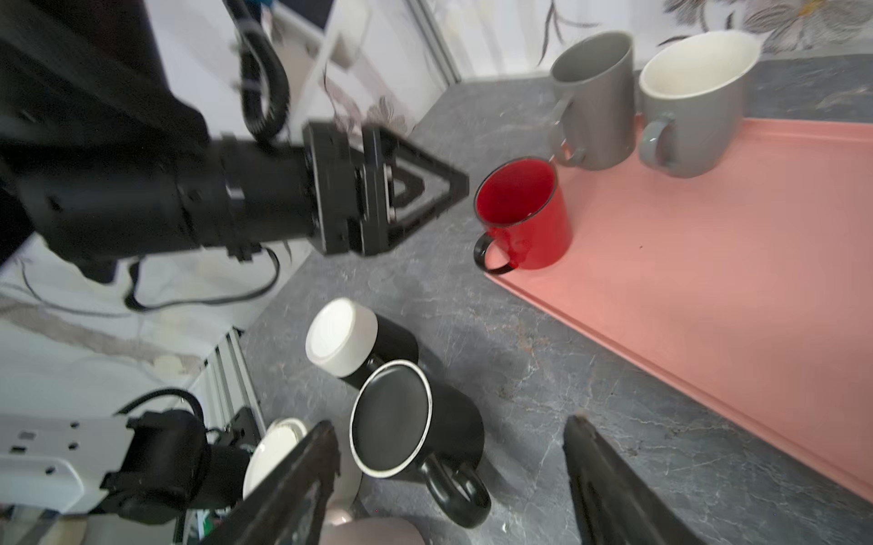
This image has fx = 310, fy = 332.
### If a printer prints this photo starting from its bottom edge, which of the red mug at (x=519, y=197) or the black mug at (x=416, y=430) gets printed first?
The black mug.

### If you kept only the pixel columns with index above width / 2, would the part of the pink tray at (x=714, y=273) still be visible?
Yes.

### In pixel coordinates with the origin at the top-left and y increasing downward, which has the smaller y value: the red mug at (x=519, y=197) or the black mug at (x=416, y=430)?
The red mug.

